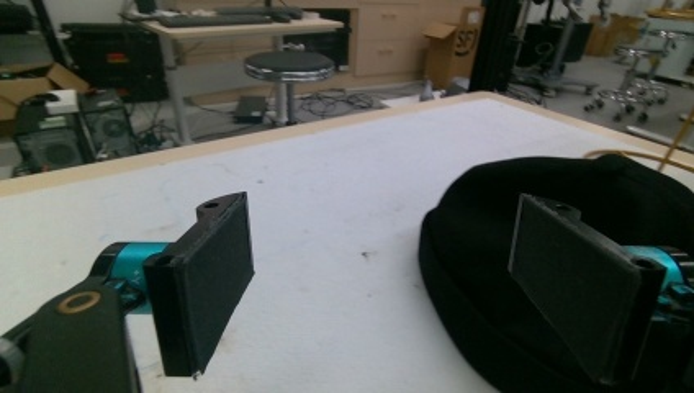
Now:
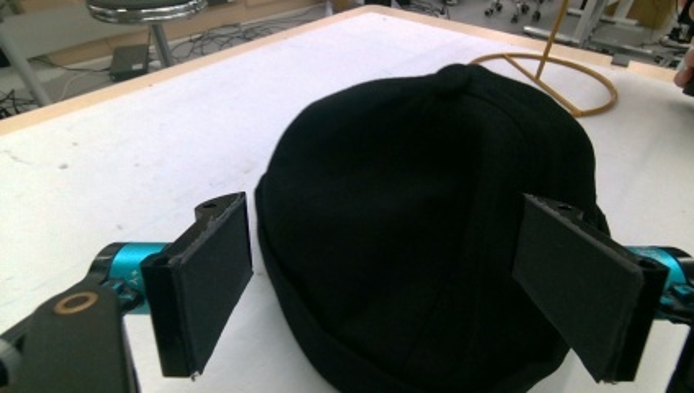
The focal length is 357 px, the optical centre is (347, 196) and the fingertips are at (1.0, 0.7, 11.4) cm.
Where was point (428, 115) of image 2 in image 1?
[586, 187]
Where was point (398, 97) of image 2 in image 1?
[562, 170]
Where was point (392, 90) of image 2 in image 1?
[556, 165]
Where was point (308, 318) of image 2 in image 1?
[475, 316]
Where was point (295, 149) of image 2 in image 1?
[463, 197]
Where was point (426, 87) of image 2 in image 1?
[587, 166]
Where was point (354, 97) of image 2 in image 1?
[520, 165]
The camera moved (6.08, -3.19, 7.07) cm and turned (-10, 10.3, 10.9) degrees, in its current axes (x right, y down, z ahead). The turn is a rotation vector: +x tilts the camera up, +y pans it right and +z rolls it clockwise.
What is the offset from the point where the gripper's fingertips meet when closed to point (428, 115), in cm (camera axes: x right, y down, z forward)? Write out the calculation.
Match in image 1: (586, 187)
Lens distortion: small
With the camera's turn undone = (586, 187) rotated by (10, -10.3, -10.9) degrees = (497, 91)
Shift in x = 497 - 428 = 69 px
Pixels from centre = 497 - 347 = 150 px
Depth = (focal length * move right - pixels from centre * move ahead) / shift = (357 * 6.08 - 150 * 7.07) / 69 = (2170.56 - 1060.5) / 69 = 1110.06 / 69 = 16.1 cm
Right of the camera = (x - centre x) * depth / focal length = (428 - 347) * 16.1 / 357 = 3.7 cm
Down from the camera = (y - centre y) * depth / focal length = (115 - 196) * 16.1 / 357 = -3.7 cm
From the fingertips = (right, down, depth) - fingertips = (3.7, -3.7, 16.1) - (1.0, 0.7, 11.4) = (2.7, -4.4, 4.7) cm
Between the fingers? no
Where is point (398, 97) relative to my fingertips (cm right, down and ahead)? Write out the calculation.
Match in image 1: (562, 170)
Lens distortion: small
With the camera's turn undone = (562, 170) rotated by (10, -10.3, -10.9) degrees = (475, 78)
Shift in x = 475 - 398 = 77 px
Pixels from centre = 475 - 347 = 128 px
Depth = (focal length * move right - pixels from centre * move ahead) / shift = (357 * 6.08 - 128 * 7.07) / 77 = (2170.56 - 904.96) / 77 = 1265.6 / 77 = 16.4 cm
Right of the camera = (x - centre x) * depth / focal length = (398 - 347) * 16.4 / 357 = 2.3 cm
Down from the camera = (y - centre y) * depth / focal length = (97 - 196) * 16.4 / 357 = -4.5 cm
From the fingertips = (right, down, depth) - fingertips = (2.3, -4.5, 16.4) - (1.0, 0.7, 11.4) = (1.3, -5.2, 5.0) cm
Between the fingers? no
